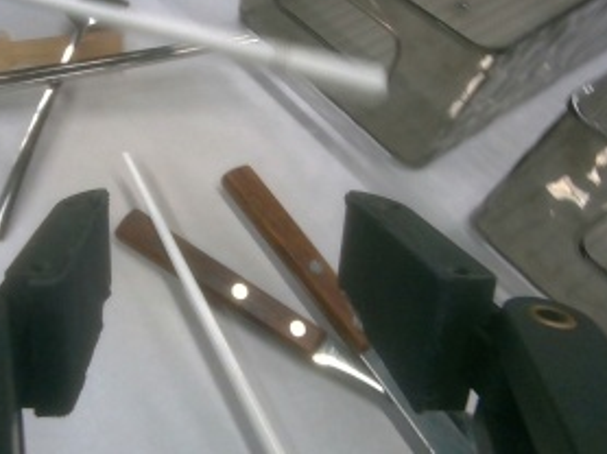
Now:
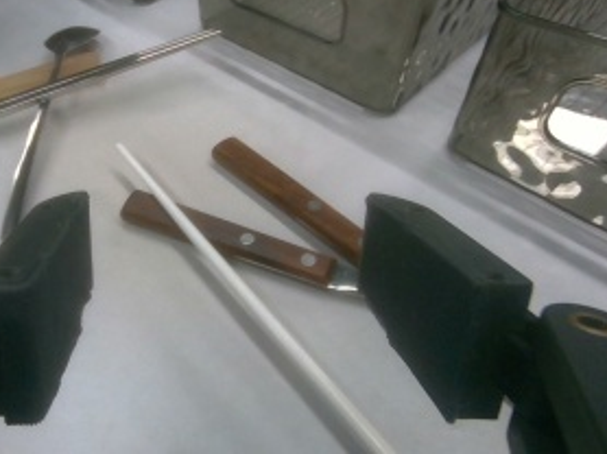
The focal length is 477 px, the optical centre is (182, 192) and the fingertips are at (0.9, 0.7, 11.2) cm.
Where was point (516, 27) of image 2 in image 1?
[580, 135]
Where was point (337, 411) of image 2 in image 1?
out of view
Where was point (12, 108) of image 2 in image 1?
[22, 84]
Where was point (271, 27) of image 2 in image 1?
[312, 41]
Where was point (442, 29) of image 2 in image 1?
[497, 92]
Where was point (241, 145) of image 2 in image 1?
[254, 177]
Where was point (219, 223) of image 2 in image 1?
[214, 266]
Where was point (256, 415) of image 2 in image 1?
out of view
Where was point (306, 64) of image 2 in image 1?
[341, 90]
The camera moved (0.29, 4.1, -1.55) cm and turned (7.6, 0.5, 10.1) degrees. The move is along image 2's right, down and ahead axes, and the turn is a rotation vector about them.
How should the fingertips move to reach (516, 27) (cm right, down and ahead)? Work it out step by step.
Same point in image 1: (580, 135)
Lens distortion: small
Without the rotation = (580, 135) rotated by (-7.6, -0.5, -10.1) degrees = (556, 132)
Shift in y = 132 - 27 = 105 px
Pixels from centre = 132 - 192 = -60 px
Depth = (focal length * move down - pixels from centre * move ahead) / shift = (477 * 4.1 - (-60) * (-1.55)) / 105 = (1955.7 - 93) / 105 = 1862.7 / 105 = 17.7 cm
Right of the camera = (x - centre x) * depth / focal length = (516 - 182) * 17.7 / 477 = 12.4 cm
Down from the camera = (y - centre y) * depth / focal length = (27 - 192) * 17.7 / 477 = -6.1 cm
From the fingertips = (right, down, depth) - fingertips = (12.4, -6.1, 17.7) - (0.9, 0.7, 11.2) = (11.5, -6.8, 6.5) cm
Between the fingers? no
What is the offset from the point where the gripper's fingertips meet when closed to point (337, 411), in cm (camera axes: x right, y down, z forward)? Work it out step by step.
Same point in image 1: out of view, so can't triangulate
Depth: about 16.5 cm
Right of the camera = (x - centre x) * depth / focal length = (337 - 182) * 16.5 / 477 = 5.4 cm
Down from the camera = (y - centre y) * depth / focal length = (411 - 192) * 16.5 / 477 = 7.6 cm
From the fingertips = (right, down, depth) - fingertips = (5.4, 7.6, 16.5) - (0.9, 0.7, 11.2) = (4.5, 6.9, 5.3) cm
Between the fingers? no
